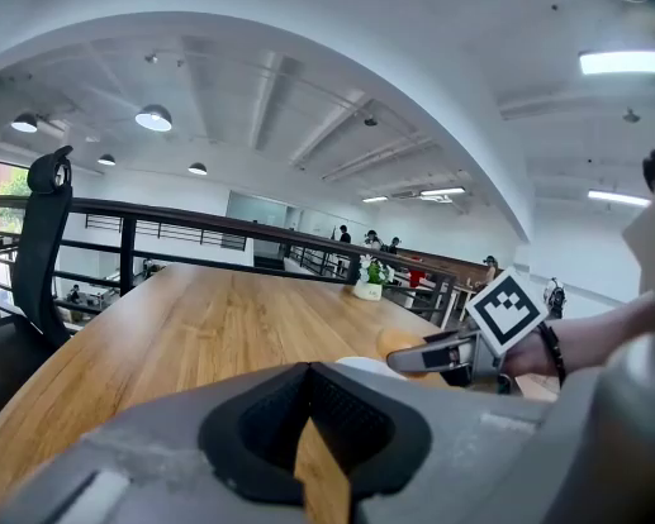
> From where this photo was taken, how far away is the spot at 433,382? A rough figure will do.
approximately 0.3 m
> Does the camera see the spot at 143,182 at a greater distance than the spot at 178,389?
yes
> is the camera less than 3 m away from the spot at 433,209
no
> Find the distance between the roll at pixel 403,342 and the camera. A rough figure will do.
approximately 0.3 m
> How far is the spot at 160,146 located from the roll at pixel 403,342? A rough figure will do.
approximately 6.4 m
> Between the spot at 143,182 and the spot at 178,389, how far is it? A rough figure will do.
approximately 6.1 m
